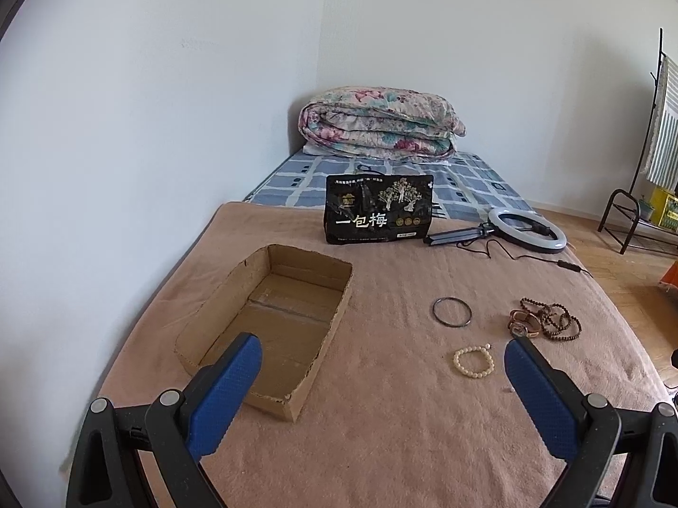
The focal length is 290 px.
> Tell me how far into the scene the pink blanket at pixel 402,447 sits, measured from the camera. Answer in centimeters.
Approximately 28 cm
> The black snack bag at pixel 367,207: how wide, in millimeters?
Approximately 147 mm
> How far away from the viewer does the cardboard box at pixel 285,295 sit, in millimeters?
Approximately 464 mm
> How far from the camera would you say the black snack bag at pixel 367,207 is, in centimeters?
Approximately 61 cm
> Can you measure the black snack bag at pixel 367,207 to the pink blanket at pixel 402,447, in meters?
Approximately 0.46 m
